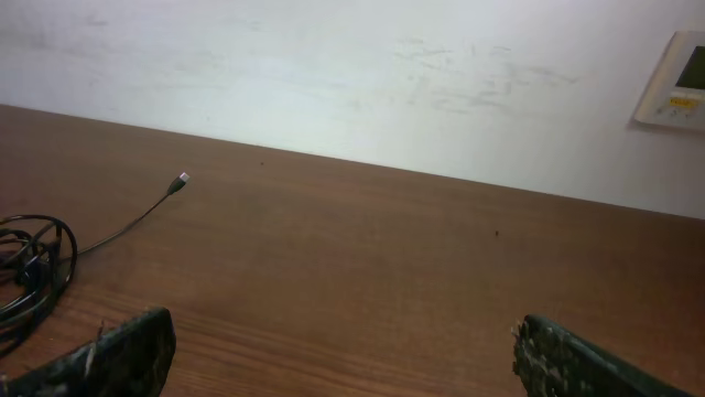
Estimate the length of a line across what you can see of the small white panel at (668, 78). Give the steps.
Actual span ≈ 11.6 cm
Edge pixels: (668, 44), (668, 126)
Span in pixels = 126 − 44 = 82 px
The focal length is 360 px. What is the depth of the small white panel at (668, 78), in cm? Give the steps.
Distance from the camera = focal length × actual span / span in pixels = 360 × 11.6 / 82 = 50.9 cm
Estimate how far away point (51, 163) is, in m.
0.507
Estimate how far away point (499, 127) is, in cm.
57.6
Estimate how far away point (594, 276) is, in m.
0.412
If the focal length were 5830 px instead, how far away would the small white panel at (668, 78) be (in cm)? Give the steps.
Distance from the camera = focal length × actual span / span in pixels = 5830 × 11.6 / 82 = 824.7 cm
